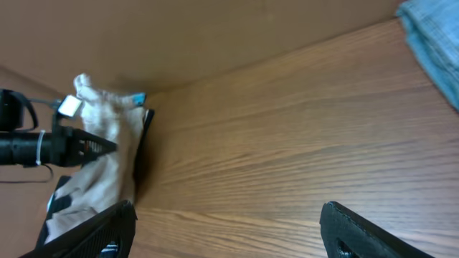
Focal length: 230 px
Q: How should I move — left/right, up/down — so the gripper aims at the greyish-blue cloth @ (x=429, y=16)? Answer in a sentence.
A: Adjust 30.1 centimetres to the right and 7.9 centimetres up.
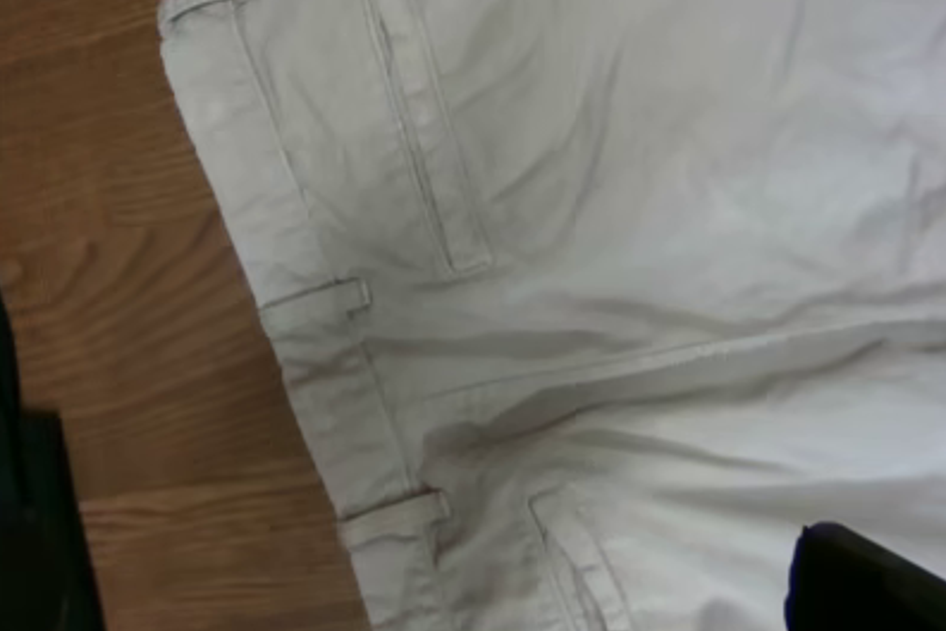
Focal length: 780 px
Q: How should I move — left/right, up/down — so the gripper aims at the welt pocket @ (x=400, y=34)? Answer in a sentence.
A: Adjust 1.1 centimetres to the left and 1.7 centimetres up.
